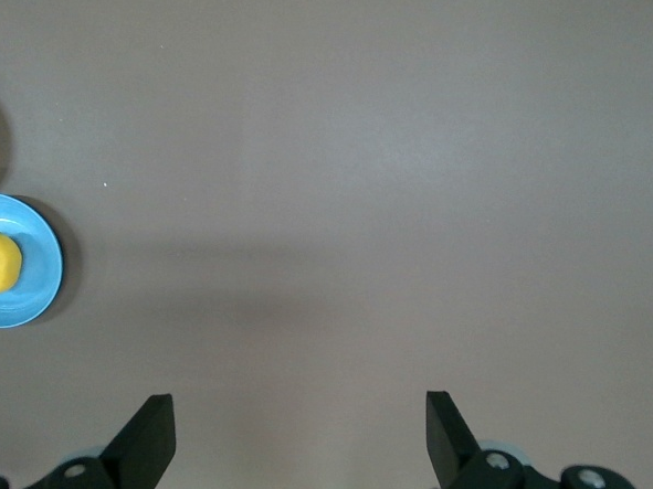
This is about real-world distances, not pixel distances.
Q: So how far is point (x=346, y=380) from point (x=183, y=411)? Round it.
A: roughly 0.26m
Q: camera to point (x=513, y=72) distance pls
Round it.
A: roughly 0.59m
Q: What's the range from the camera to point (x=461, y=114)? Round it.
A: roughly 0.60m
Q: What's the distance from my viewpoint to point (x=351, y=148)? Round it.
A: roughly 0.61m
Q: what is distance of point (x=588, y=287) to the camera
Round it.
A: roughly 0.64m
Q: How far away does point (x=183, y=411) sit from the point where this was shot? Round it.
A: roughly 0.67m
